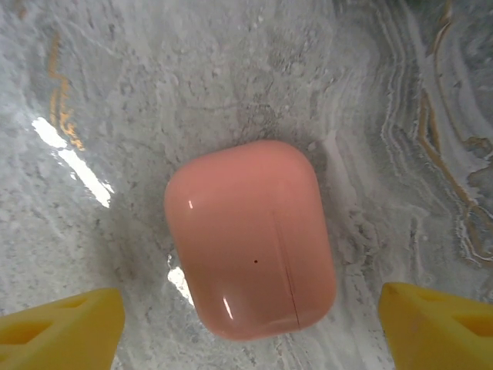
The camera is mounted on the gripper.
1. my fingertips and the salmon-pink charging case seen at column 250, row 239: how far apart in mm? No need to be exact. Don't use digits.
Twenty-four millimetres
